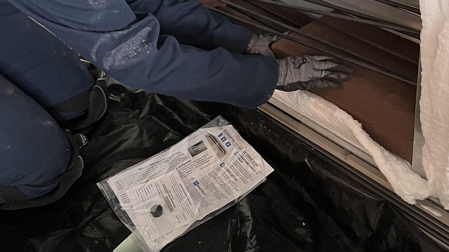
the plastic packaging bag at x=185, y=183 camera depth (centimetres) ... 140
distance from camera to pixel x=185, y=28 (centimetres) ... 143
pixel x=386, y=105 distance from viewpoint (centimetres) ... 128
